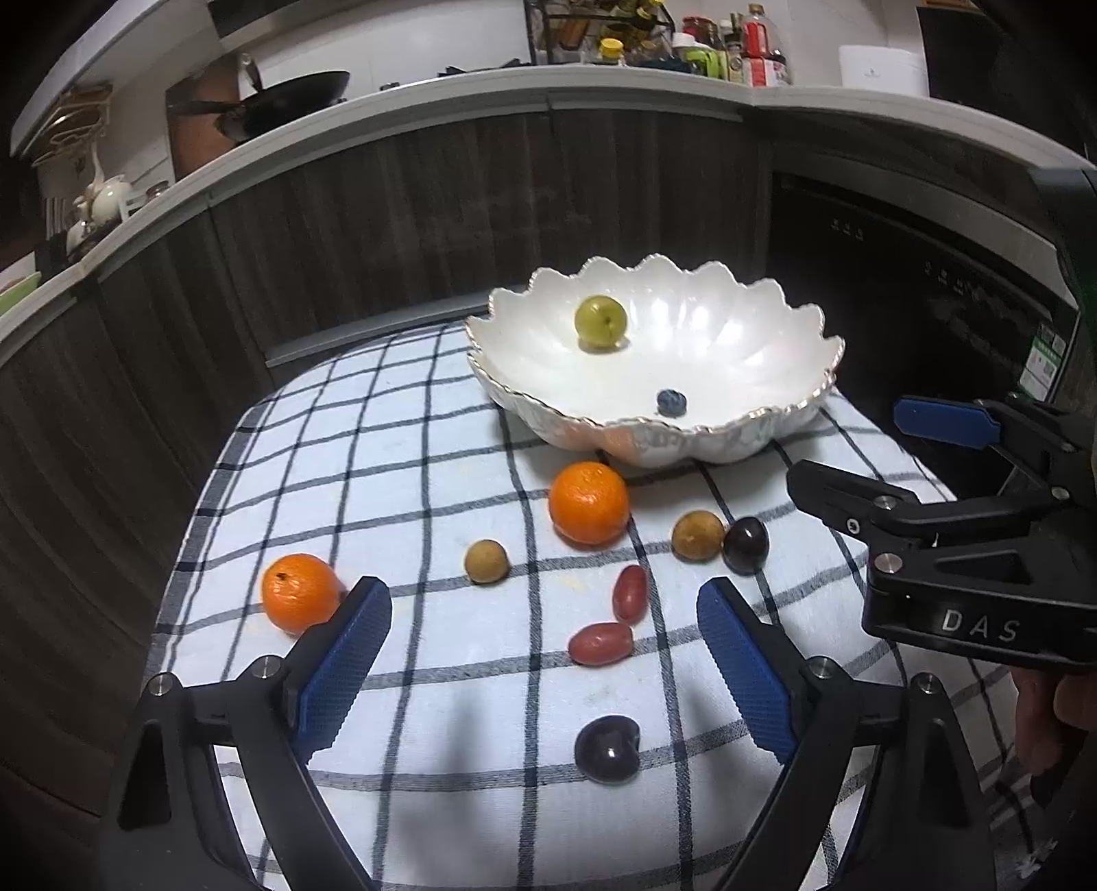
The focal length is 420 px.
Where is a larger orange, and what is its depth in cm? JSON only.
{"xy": [588, 503], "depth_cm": 21.3}
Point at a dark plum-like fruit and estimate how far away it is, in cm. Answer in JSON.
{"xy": [607, 748], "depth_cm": 12.9}
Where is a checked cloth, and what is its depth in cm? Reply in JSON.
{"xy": [439, 425], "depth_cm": 32.6}
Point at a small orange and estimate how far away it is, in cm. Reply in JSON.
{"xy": [300, 593], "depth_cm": 18.3}
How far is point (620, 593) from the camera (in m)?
0.189
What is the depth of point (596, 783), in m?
0.134
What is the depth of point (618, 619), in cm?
18.8
